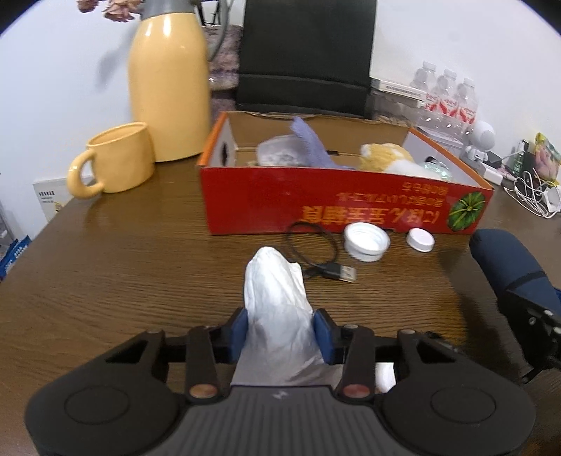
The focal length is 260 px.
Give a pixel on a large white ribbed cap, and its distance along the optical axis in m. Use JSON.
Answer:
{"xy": [366, 242], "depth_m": 0.224}

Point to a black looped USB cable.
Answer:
(316, 253)

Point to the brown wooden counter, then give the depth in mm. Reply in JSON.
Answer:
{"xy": [123, 274], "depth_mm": 200}

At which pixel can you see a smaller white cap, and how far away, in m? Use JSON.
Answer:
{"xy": [420, 239], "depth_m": 0.243}

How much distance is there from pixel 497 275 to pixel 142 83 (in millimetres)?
482

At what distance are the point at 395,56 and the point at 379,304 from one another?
1.943 feet

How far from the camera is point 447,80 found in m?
0.425

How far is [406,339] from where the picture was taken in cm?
8.9

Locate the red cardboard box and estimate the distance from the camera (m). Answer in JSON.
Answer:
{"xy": [344, 207], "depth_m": 0.231}

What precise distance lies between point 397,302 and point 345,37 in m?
0.469

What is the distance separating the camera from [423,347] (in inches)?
3.22

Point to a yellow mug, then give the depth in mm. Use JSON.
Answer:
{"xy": [116, 161], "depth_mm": 277}

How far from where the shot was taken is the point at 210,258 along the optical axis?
0.724 ft

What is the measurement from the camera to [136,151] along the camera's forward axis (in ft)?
0.957

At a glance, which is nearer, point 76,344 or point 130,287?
point 76,344

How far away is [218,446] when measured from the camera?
0.041 m

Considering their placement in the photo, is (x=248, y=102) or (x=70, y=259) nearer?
(x=70, y=259)

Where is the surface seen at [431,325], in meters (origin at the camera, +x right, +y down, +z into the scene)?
(0.119, 0.057, 0.177)

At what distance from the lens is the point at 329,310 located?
187 mm

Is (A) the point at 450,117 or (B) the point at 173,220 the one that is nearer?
(B) the point at 173,220

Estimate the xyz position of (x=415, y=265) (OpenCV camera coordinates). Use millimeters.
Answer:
(130, 11, 228)

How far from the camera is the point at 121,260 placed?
0.212m

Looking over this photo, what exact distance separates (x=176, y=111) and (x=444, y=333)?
1.417 ft
